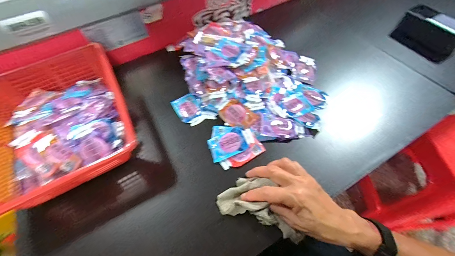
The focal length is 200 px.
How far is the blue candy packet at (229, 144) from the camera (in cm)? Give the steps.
Endpoints: (207, 140), (251, 140)
Physical size ≈ 8.0 cm
Size in pixels = 251 - 207 = 44 px
Distance = focal length · physical size / size in pixels = 200 · 8.0 / 44 = 36.4 cm
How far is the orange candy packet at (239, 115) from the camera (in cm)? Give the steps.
Endpoints: (224, 106), (251, 126)
Physical size ≈ 6.6 cm
Size in pixels = √((251 - 224)² + (126 - 106)²) = 34 px
Distance = focal length · physical size / size in pixels = 200 · 6.6 / 34 = 38.8 cm
